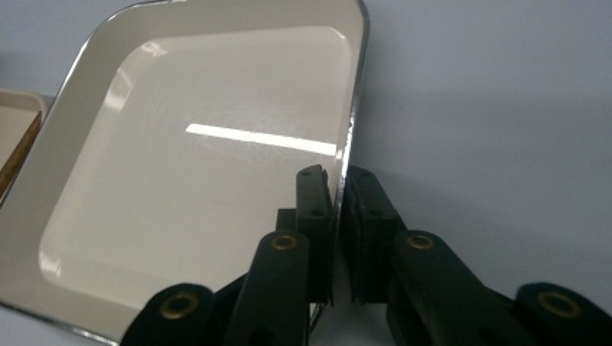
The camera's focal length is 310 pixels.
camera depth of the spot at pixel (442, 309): 5.1 centimetres.
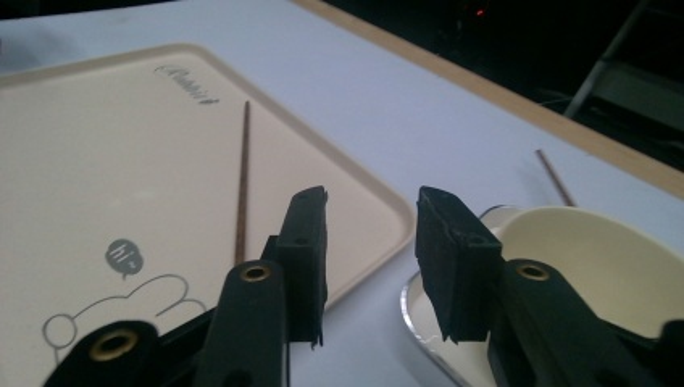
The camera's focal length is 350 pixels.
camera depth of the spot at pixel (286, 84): 40.8 centimetres.
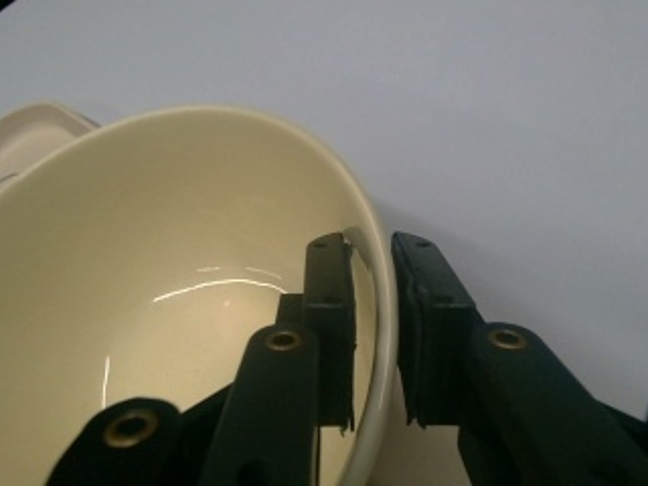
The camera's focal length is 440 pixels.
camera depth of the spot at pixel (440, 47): 20.3 centimetres.
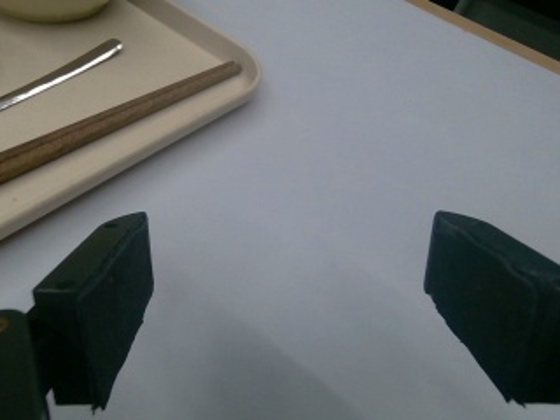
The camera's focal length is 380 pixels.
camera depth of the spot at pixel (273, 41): 26.8 centimetres.
